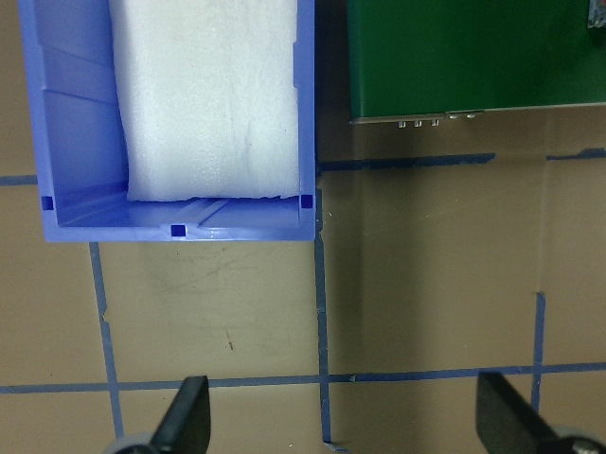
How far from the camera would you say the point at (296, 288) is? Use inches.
18.8
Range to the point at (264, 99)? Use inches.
16.0
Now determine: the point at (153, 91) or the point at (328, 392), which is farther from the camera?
point at (328, 392)
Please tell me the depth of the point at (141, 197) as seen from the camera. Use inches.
16.6
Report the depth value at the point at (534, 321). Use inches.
19.0
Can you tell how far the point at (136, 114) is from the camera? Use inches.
16.1
